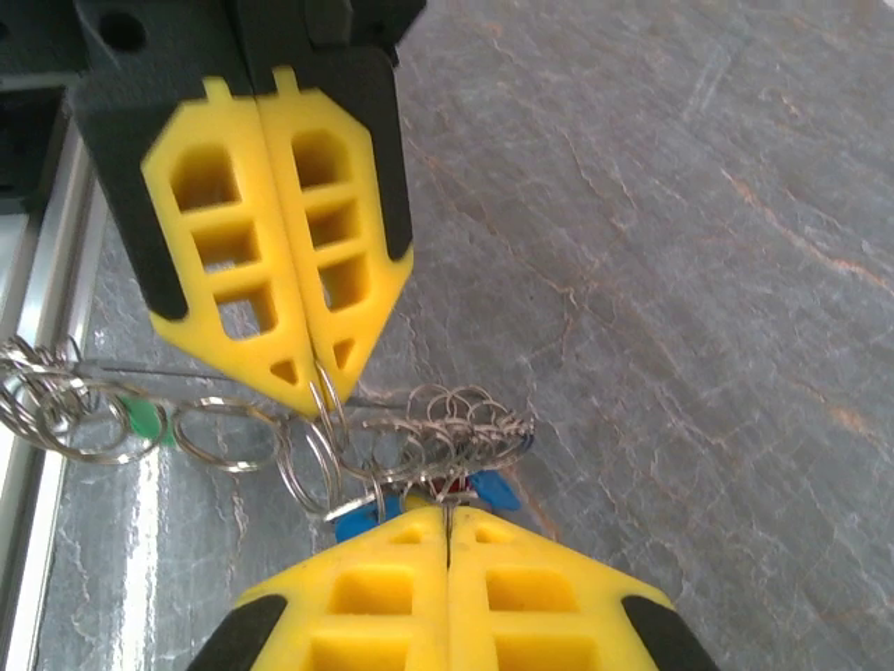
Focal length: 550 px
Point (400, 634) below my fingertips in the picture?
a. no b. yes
b
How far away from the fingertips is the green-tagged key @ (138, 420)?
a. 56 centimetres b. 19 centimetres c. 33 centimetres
b
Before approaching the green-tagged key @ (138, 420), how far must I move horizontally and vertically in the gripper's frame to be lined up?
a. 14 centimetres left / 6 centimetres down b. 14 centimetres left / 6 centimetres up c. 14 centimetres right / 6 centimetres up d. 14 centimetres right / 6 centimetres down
a
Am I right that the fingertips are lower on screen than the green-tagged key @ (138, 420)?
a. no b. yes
b
